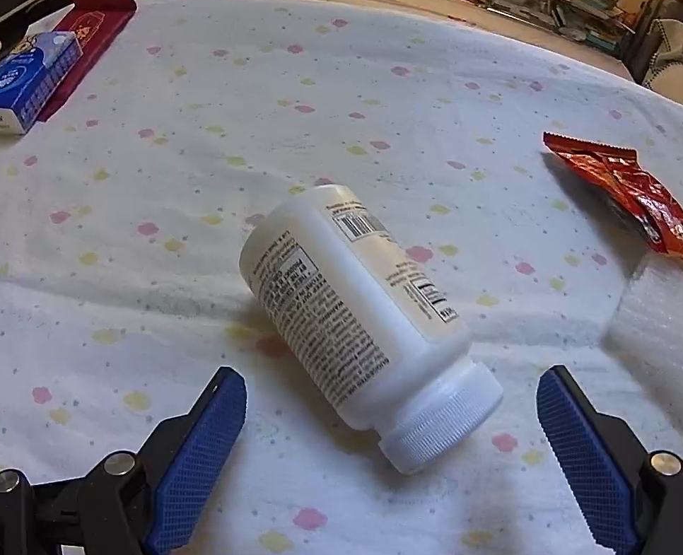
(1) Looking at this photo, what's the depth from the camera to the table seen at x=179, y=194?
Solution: 19.1 cm
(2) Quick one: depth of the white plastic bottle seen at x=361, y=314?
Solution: 11.4 cm
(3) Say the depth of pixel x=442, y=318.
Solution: 11.7 cm
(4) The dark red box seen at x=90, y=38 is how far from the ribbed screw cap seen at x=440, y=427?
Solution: 33.2 cm
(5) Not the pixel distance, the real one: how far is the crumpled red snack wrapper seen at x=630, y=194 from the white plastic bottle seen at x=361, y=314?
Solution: 18.3 cm
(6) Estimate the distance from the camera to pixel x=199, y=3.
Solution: 27.3 cm
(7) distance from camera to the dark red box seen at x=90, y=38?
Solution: 24.6 cm
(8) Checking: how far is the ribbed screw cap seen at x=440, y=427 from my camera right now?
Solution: 10.5 cm
